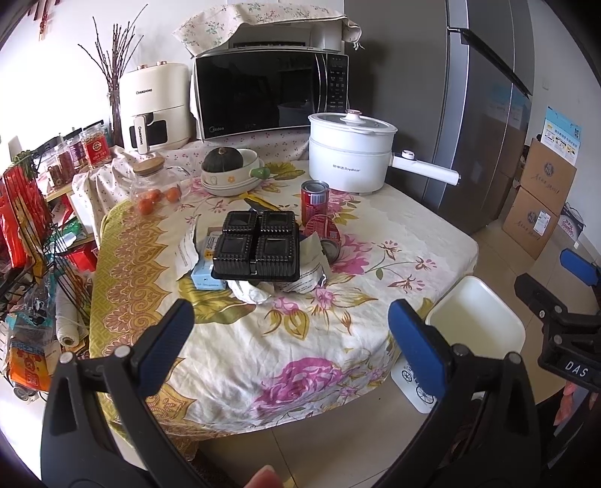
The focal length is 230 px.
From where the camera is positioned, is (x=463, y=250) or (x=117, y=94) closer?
(x=463, y=250)

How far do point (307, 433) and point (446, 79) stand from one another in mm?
946

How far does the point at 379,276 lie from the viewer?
347 mm

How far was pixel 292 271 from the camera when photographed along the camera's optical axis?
271 millimetres

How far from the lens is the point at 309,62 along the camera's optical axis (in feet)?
1.679

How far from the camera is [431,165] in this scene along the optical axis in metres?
0.500

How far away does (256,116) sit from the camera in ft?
1.883

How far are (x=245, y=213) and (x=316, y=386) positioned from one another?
0.258 meters

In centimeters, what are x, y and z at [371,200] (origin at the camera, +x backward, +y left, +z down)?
(-54.2, -19.9, -8.9)

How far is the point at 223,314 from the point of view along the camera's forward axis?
0.983 feet

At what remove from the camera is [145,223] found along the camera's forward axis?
18.26 inches

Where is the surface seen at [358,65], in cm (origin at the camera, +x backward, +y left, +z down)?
(-70.7, -27.0, -68.5)

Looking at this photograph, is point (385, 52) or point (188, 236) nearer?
point (188, 236)

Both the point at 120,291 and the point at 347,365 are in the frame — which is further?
the point at 120,291

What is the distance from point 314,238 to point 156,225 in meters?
0.363

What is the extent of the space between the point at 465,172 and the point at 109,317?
36.82 inches

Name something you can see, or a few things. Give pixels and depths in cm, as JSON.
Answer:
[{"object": "microwave", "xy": [271, 94], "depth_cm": 54.7}, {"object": "white electric pot", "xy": [349, 154], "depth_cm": 48.4}, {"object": "squash", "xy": [223, 161], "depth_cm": 50.7}, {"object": "black four-cell plastic tray", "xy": [257, 246], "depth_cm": 27.9}, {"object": "floral-cloth table", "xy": [263, 338], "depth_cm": 27.4}, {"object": "white bin", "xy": [473, 327], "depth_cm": 39.6}]

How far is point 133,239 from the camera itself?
1.372ft
